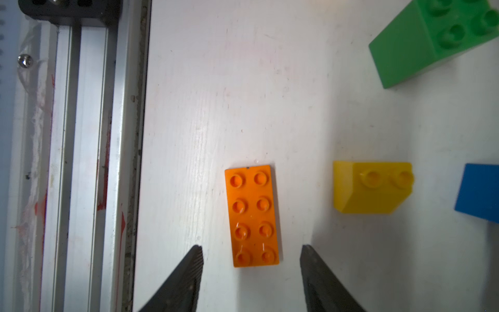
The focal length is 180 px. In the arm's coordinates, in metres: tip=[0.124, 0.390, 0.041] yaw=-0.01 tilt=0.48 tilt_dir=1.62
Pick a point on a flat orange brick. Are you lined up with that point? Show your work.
Flat orange brick: at (253, 216)
Spot straight below the gripper: (252, 233)
Error right in the image: about 0.000 m
Error up in the image: about 0.011 m
Image right, in the arm's axes = (cos(yaw), sin(yaw)) = (cos(-0.01), sin(-0.01)) = (1.000, -0.010)
Image up, in the arm's axes = (-sin(yaw), cos(yaw)) = (0.010, 1.000)
Move = error right * image right + error up * image up = 0.000 * (1.000, -0.010) + 0.011 * (0.010, 1.000) = (0.000, 0.011) m
New position = tip + move = (0.124, 0.390) + (0.000, 0.011) = (0.124, 0.401) m
Distance to move = sqrt(0.000^2 + 0.011^2) = 0.011 m
Lined up (within 0.02 m)? 0.011 < 0.02, so yes
